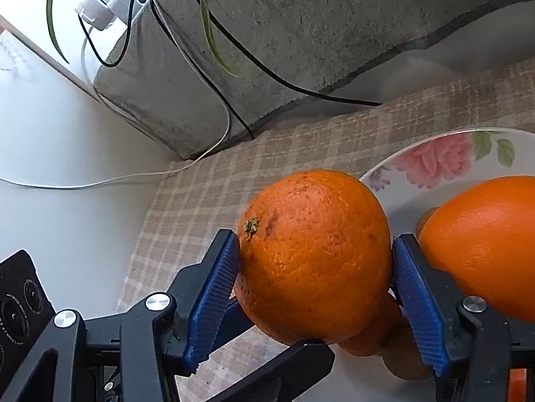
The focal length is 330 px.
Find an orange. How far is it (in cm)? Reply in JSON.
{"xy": [314, 236], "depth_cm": 10.6}
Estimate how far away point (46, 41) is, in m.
0.37
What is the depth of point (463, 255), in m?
0.10
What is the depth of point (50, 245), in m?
0.35
